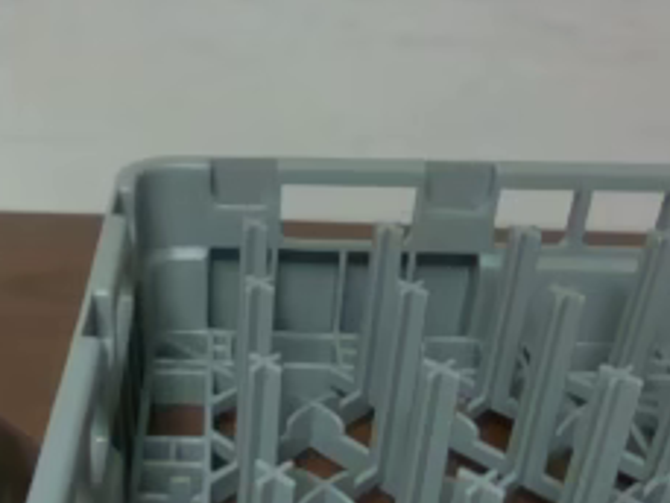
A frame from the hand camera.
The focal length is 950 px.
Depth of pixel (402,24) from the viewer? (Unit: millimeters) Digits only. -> 578
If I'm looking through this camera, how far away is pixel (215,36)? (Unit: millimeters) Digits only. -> 570
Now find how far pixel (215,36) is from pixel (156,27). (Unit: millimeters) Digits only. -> 35
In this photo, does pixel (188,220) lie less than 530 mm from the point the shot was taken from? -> Yes
